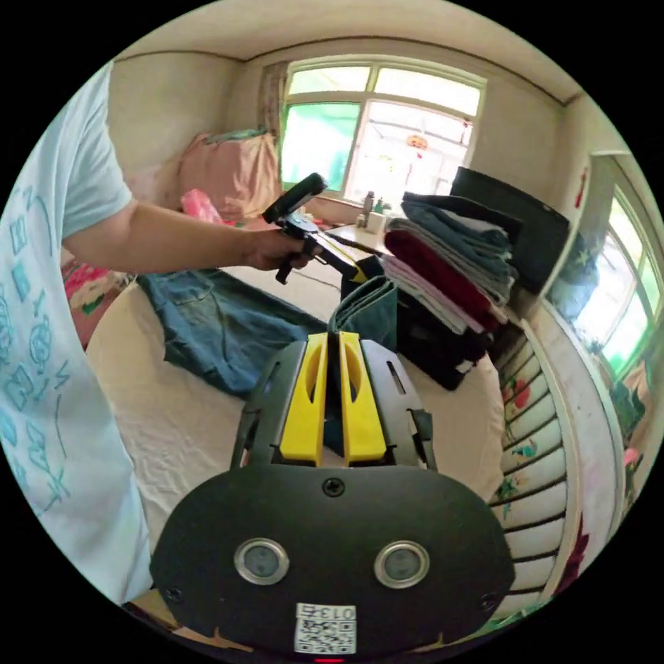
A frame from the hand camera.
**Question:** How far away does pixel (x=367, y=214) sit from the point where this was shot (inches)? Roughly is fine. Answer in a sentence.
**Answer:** In camera coordinates, pixel (x=367, y=214) has a depth of 59 in.

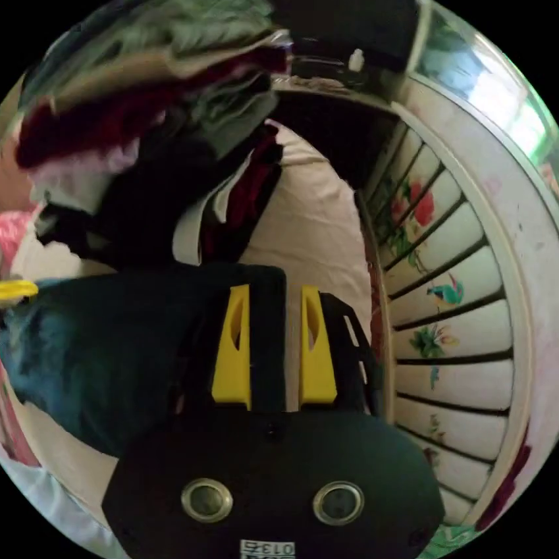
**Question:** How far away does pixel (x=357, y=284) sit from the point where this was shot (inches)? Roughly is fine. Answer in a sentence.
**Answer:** In camera coordinates, pixel (x=357, y=284) has a depth of 10 in.

